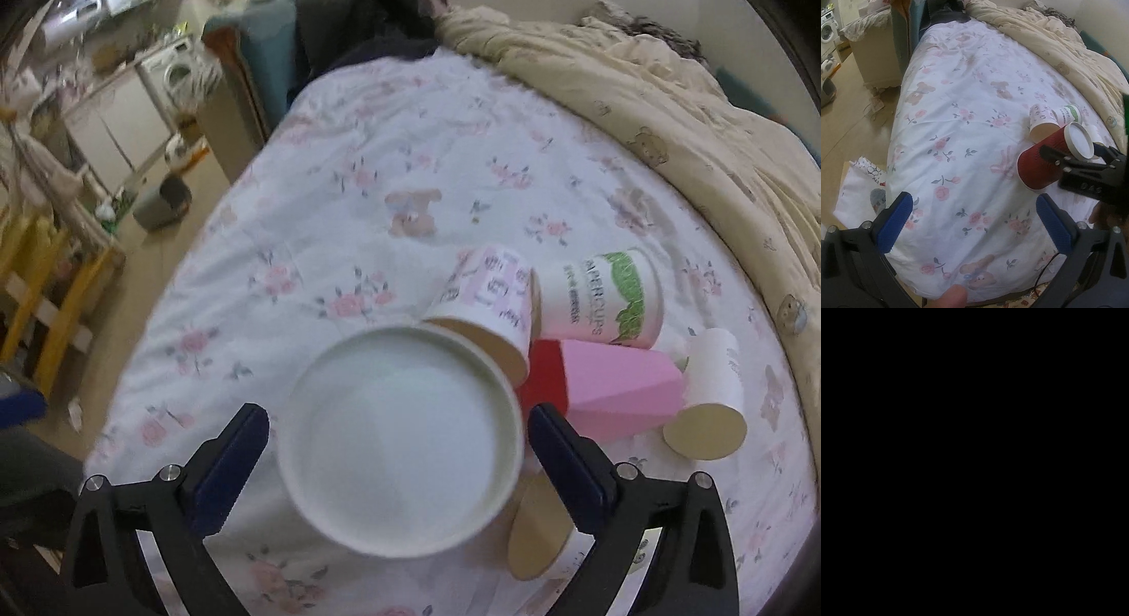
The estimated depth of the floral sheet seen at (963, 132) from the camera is 26.3 cm.
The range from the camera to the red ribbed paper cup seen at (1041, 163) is 20.6 cm.
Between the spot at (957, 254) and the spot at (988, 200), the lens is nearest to the spot at (957, 254).
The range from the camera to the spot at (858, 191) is 42.6 cm.
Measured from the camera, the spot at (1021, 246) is 19.7 cm away.
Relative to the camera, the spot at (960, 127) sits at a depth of 26.6 cm.
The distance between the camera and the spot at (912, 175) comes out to 19.4 cm.
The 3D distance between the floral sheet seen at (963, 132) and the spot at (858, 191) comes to 50.4 cm.
